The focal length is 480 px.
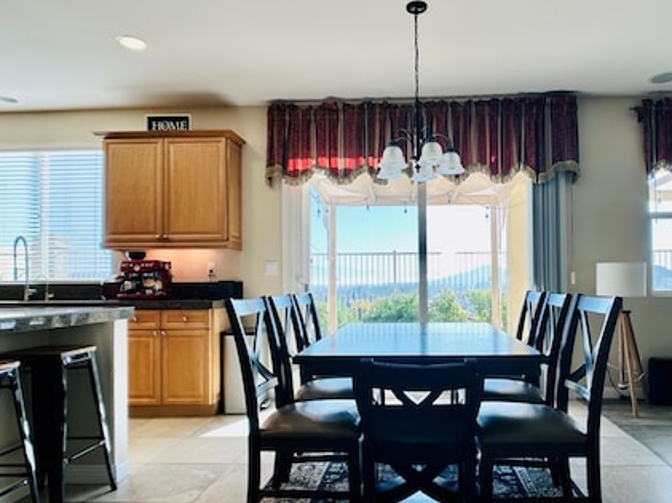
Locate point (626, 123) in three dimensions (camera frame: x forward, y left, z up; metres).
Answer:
(4.12, -2.64, 1.16)

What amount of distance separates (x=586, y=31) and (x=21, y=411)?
367 cm

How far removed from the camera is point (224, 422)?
12.8ft

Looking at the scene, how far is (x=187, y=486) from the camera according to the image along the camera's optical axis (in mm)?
2623

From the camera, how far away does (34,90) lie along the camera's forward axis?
4.50m

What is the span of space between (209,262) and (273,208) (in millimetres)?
779

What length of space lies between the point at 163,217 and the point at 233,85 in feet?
4.17

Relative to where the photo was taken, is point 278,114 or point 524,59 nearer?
point 524,59

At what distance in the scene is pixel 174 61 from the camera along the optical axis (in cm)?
379

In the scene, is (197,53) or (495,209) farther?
(495,209)

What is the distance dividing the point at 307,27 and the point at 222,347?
2.59m

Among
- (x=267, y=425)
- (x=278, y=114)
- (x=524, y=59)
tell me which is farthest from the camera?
(x=278, y=114)

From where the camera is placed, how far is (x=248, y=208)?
15.4ft

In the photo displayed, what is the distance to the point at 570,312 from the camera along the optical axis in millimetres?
2104

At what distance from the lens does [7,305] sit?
4491 mm

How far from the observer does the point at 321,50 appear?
3515mm

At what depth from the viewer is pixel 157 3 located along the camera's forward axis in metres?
3.02

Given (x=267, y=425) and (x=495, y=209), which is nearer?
(x=267, y=425)

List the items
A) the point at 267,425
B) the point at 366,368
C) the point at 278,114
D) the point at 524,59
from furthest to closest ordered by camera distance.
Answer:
the point at 278,114 → the point at 524,59 → the point at 267,425 → the point at 366,368

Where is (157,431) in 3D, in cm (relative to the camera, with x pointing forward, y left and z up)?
(370, 129, -133)

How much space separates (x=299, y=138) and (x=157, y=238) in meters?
1.52

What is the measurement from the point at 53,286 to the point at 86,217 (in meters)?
0.70

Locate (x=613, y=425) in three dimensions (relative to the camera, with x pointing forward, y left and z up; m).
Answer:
(3.24, -2.03, -1.27)
